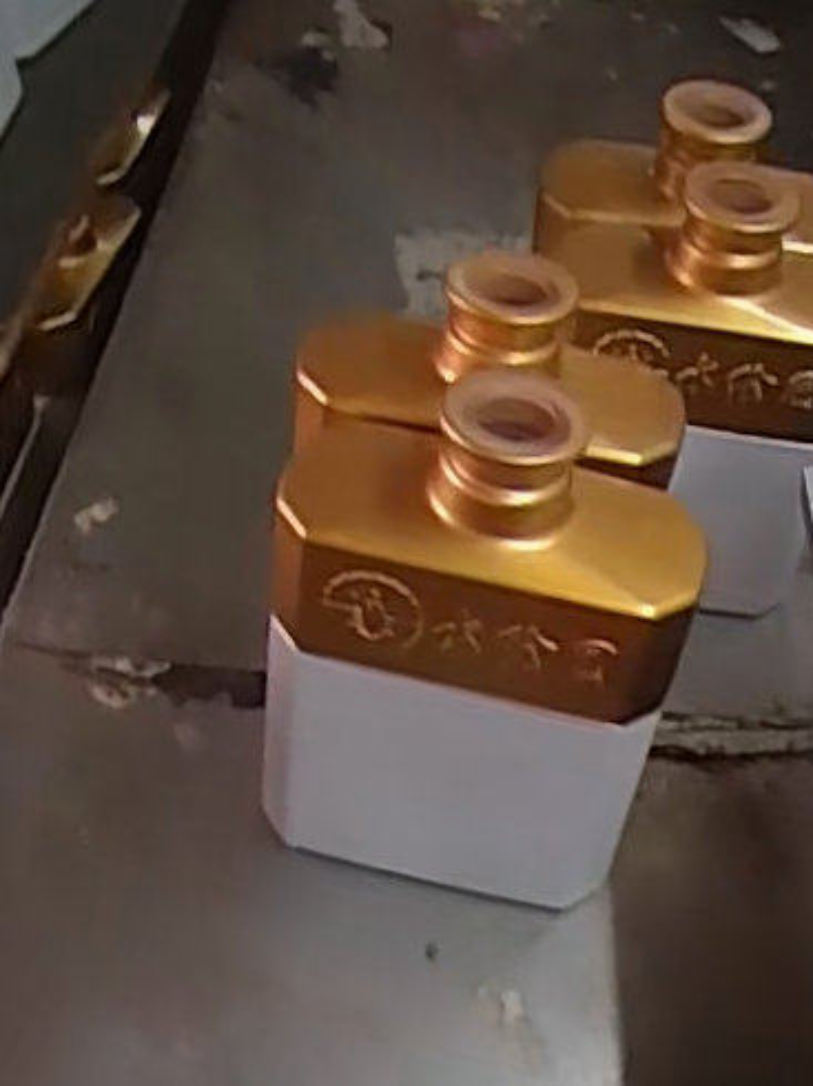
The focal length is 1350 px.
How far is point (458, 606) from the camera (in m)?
0.36
